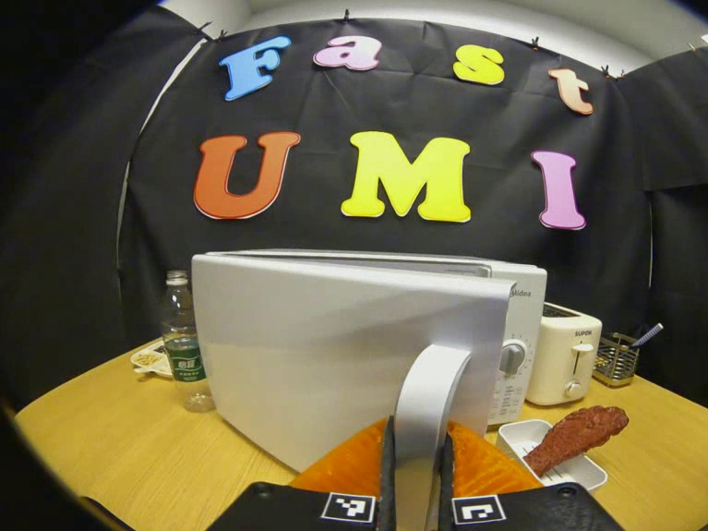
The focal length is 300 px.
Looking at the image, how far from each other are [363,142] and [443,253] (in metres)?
0.40

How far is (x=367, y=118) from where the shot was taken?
2.407 feet

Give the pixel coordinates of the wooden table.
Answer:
[114, 453]

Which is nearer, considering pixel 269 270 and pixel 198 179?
pixel 269 270

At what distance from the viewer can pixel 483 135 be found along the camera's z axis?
2.366 ft

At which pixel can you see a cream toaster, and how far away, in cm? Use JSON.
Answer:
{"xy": [567, 356], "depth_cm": 31.0}

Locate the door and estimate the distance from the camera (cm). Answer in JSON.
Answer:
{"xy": [336, 352], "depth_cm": 16.0}

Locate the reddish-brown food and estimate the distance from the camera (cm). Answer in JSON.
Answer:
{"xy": [576, 426], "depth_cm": 18.9}

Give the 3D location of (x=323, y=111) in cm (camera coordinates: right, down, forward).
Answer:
(-11.3, -49.4, 73.5)

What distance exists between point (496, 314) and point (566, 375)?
1.130 feet

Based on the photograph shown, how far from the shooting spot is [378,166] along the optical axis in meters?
0.73

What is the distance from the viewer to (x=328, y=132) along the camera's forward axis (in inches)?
28.92

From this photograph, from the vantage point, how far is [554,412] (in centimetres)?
30.3

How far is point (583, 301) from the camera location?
0.66m

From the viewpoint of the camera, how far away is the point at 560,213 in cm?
66.8

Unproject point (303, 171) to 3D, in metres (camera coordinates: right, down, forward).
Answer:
(-0.142, -0.277, 0.734)

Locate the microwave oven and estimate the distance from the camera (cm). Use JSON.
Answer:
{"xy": [516, 324], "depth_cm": 27.5}

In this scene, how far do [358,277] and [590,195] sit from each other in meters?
0.90

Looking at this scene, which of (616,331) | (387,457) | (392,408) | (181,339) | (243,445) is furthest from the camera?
(616,331)

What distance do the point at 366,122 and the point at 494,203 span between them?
17.07 inches

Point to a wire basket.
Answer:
(618, 361)

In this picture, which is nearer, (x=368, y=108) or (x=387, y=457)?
(x=387, y=457)

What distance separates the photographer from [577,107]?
675mm
